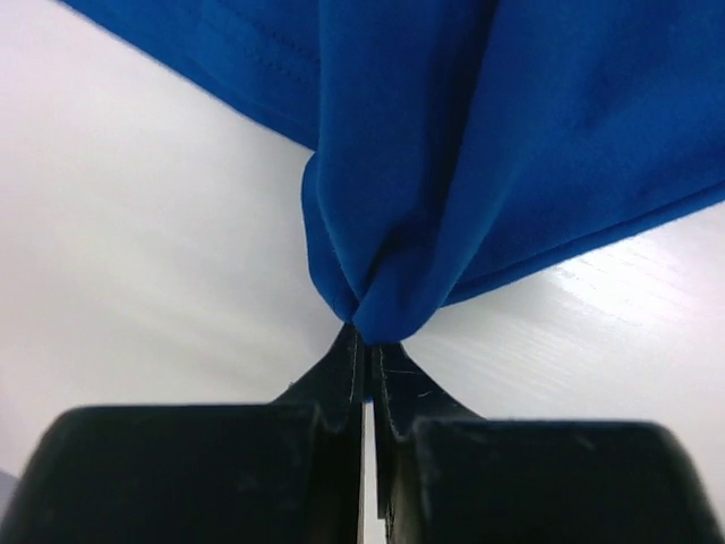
Q1. what depth is the surface at (x=421, y=281) at
A1. 13.1 cm

Q2. Checking: how far is the surface at (x=511, y=387) from my camera right now?
A2. 15.1 cm

Q3. When you look at this photo, can you tell me which of the two, the surface at (x=386, y=39) or the surface at (x=153, y=354), is positioned farther away from the camera that took it?
A3. the surface at (x=153, y=354)

Q4. Camera distance of the surface at (x=668, y=370)?
A4. 13.0 cm

Q5. what depth is the surface at (x=569, y=274) at
A5. 12.4 cm

